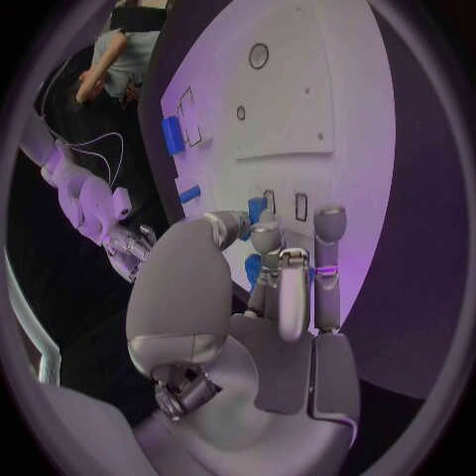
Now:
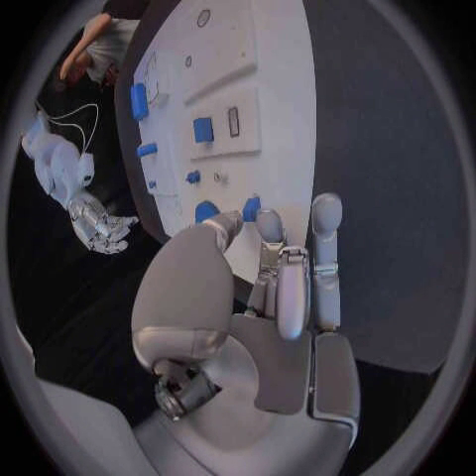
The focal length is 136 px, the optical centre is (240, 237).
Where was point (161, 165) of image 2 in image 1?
[205, 207]
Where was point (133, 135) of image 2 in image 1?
[166, 163]
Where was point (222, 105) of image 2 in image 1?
[288, 183]
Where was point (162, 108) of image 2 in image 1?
[203, 150]
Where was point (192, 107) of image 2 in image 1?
[247, 167]
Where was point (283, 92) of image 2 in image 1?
[357, 192]
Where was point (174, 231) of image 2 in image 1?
hidden
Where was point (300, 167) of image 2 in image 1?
[359, 260]
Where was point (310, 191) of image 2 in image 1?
[363, 278]
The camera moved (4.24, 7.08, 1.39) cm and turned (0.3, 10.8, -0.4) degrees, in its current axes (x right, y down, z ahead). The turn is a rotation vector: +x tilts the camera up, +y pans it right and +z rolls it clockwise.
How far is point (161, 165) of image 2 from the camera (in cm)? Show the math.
In image 1: (205, 207)
Lens distortion: too large to triangulate
Depth by eye ≈ 23.5 cm
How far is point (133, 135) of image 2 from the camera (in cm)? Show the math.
In image 1: (166, 163)
Lens distortion: too large to triangulate
Depth by eye ≈ 29.1 cm
